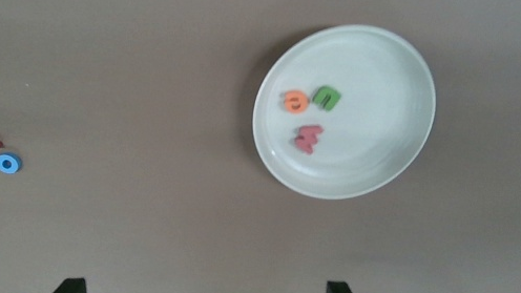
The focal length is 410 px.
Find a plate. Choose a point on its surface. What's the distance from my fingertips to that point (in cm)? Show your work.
Where the fingertips would meet: at (210, 290), depth ≈ 16.4 cm
Plate: at (373, 113), depth ≈ 45.7 cm
Forward = object depth - fingertip depth = 45.7 - 16.4 = 29.3 cm
Right of the fingertips ≈ 16.4 cm
Down from the fingertips ≈ -9.2 cm
Straight-line distance = √(forward² + right² + down²) = √(29.3² + 16.4² + (-9.2)²) = 34.8 cm
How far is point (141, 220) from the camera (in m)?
0.52
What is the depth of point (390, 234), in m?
0.53
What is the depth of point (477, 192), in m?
0.51
